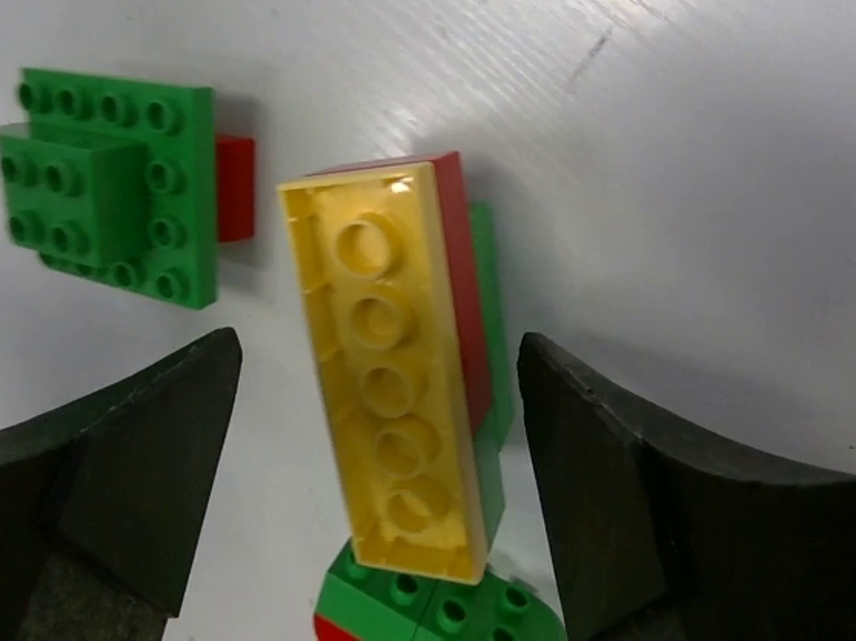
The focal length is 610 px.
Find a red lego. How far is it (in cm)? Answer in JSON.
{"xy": [234, 149], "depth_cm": 17.6}
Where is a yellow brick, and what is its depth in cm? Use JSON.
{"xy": [366, 232], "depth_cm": 12.2}
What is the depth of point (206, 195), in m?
0.165
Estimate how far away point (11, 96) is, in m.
0.214
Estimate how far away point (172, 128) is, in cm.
15.4
